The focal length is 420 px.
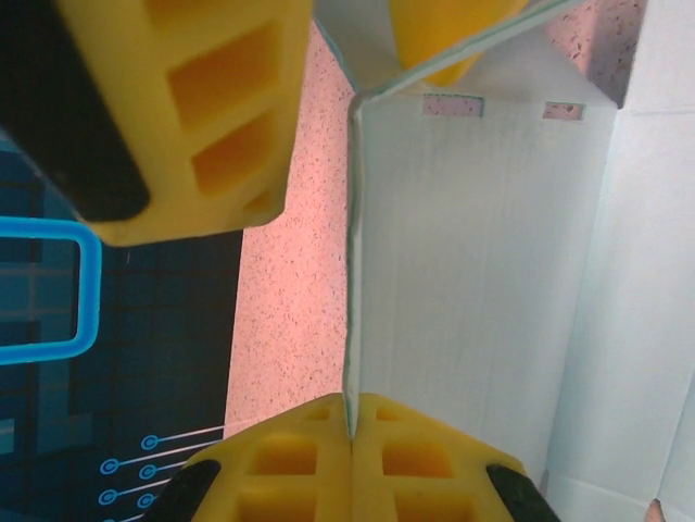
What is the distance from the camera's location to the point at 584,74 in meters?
0.192

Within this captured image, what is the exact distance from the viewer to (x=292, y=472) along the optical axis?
0.072m

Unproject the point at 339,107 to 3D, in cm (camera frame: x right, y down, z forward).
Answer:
(-0.7, -12.4, 34.1)

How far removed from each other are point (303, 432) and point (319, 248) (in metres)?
0.290

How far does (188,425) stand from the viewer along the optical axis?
491 mm

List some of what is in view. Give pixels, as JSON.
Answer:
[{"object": "paper box", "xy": [489, 273]}]

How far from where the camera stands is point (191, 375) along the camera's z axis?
1.579 feet

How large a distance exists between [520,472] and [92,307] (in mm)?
442

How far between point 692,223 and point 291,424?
17.7 cm

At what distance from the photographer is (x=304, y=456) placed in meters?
0.071

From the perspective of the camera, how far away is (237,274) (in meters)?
0.488

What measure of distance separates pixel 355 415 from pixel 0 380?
44.3 centimetres

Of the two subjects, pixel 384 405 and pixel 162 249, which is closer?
pixel 384 405

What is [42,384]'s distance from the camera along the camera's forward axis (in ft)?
1.302

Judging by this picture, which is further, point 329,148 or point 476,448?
point 329,148

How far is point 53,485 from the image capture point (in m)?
0.421

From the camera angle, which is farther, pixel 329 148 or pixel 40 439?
pixel 40 439

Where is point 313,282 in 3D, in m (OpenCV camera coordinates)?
(-0.030, 0.019, 0.367)
